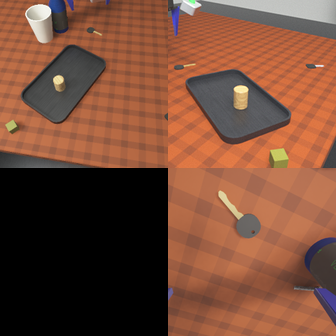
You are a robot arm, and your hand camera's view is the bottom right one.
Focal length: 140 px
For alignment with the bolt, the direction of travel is right.
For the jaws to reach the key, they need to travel 0.1 cm to the right, 3.9 cm up and 6.5 cm forward.
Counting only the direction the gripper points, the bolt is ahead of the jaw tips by 6.5 cm.
